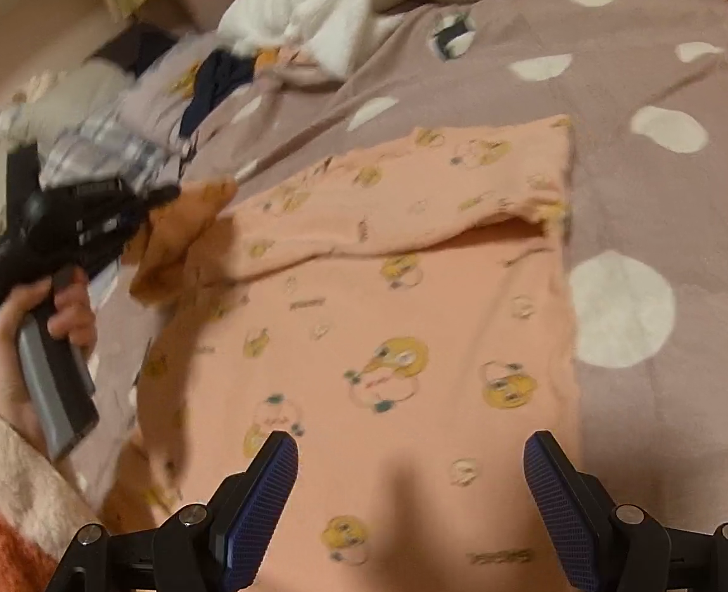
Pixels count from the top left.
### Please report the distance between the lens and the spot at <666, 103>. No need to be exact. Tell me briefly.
Somewhere near 0.23 metres.

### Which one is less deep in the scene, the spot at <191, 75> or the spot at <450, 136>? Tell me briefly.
The spot at <450, 136> is closer to the camera.

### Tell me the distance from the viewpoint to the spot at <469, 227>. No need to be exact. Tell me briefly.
Looks like 0.23 metres.

